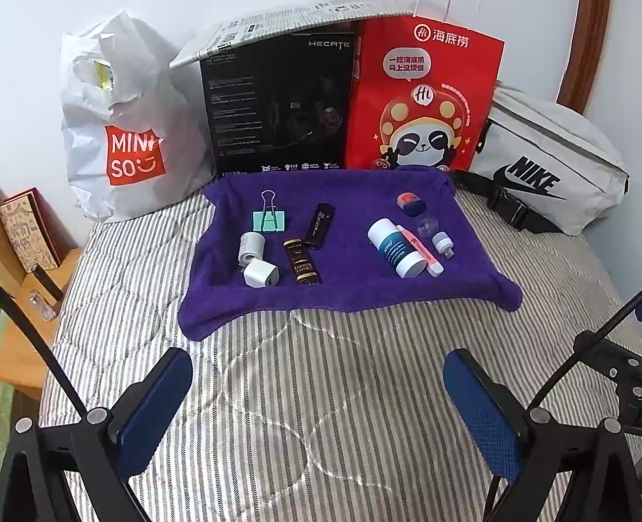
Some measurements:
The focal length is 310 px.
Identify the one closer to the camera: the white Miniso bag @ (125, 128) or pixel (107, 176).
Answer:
The white Miniso bag @ (125, 128).
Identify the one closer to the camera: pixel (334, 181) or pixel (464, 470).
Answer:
Pixel (464, 470).
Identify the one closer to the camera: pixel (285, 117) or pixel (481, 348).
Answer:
Pixel (481, 348).
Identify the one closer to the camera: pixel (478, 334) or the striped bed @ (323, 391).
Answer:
The striped bed @ (323, 391).
